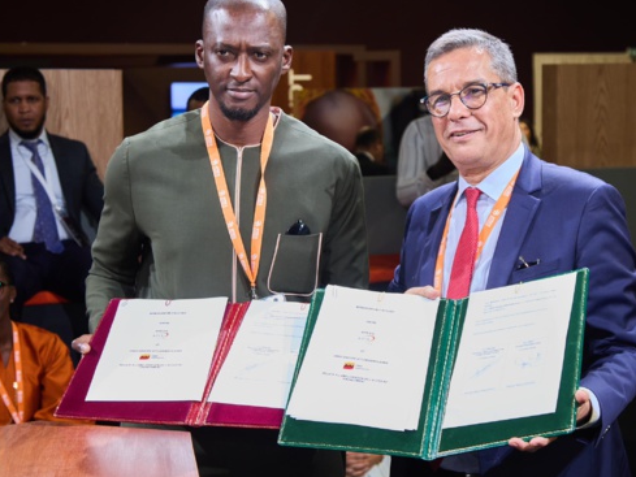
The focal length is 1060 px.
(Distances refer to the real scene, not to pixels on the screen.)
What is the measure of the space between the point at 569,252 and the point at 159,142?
1.01 metres

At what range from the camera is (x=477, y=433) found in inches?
65.4

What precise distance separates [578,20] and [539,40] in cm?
51

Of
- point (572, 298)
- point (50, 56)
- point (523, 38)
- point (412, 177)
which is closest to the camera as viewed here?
point (572, 298)

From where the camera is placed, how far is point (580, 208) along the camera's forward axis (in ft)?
6.06

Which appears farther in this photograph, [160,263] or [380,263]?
[380,263]

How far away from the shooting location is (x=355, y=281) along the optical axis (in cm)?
247

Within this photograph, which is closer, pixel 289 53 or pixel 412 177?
pixel 289 53

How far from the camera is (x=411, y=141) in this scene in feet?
19.6

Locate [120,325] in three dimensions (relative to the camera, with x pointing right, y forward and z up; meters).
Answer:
(-0.39, 2.10, -0.17)

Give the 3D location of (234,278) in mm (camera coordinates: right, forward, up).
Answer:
(-182, 2312, -88)

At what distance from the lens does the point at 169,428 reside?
228 cm

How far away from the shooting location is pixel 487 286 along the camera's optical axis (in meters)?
1.87

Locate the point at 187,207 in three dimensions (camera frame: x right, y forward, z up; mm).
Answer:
(-287, 2335, 69)

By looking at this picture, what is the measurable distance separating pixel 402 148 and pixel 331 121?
757 millimetres

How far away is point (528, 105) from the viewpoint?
10.1m

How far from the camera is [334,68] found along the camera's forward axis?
8.54 m

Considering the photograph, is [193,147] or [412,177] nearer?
[193,147]

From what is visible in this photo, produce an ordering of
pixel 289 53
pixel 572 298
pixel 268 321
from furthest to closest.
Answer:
pixel 289 53, pixel 268 321, pixel 572 298

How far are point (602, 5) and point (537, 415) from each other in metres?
10.1

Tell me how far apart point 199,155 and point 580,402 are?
1.07 meters

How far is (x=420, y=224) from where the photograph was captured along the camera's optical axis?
2.12 meters

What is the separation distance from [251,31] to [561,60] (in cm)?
850
